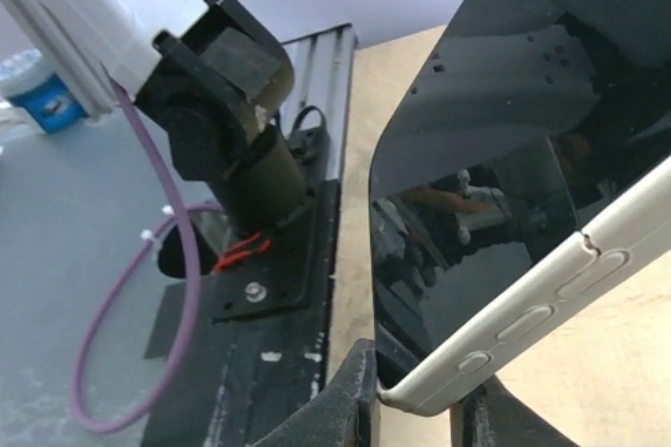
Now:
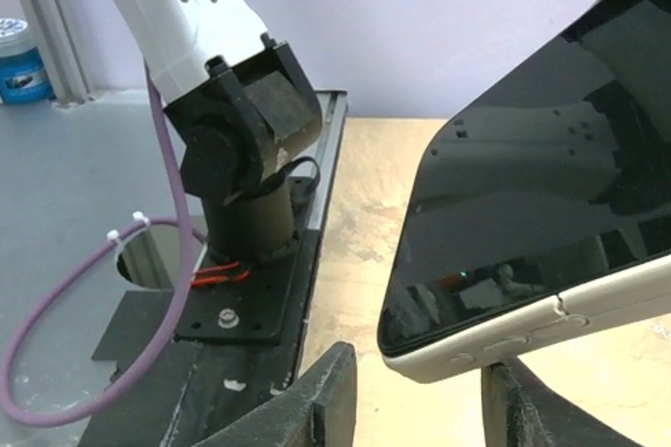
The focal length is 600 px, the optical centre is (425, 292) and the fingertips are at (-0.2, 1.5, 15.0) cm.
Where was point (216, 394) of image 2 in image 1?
[256, 368]
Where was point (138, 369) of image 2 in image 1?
[179, 358]
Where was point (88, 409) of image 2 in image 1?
[146, 406]
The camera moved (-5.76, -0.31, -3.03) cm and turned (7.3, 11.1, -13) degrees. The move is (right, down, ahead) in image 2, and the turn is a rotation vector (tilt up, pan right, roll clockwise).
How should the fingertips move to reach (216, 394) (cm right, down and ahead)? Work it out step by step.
Match in image 1: (256, 368)
Lens distortion: small
Corrected for the turn = (256, 368) rotated by (-7.3, -11.1, 13) degrees = (93, 398)
Disparity in x = 93 - 216 = -123 px
Pixels from centre = 93 - 425 = -332 px
Depth = (focal length * move right - pixels from centre * move ahead) / disparity = (600 * (-5.76) - (-332) * (-3.03)) / (-123) = (-3456 - 1005.96) / (-123) = -4461.96 / (-123) = 36.3 cm
Right of the camera = (x - centre x) * depth / focal length = (216 - 425) * 36.3 / 600 = -12.6 cm
Down from the camera = (y - centre y) * depth / focal length = (394 - 292) * 36.3 / 600 = 6.2 cm
From the fingertips = (right, down, depth) - fingertips = (-12.6, 6.2, 36.3) - (-0.2, 1.5, 15.0) = (-12.4, 4.7, 21.3) cm
Between the fingers? no
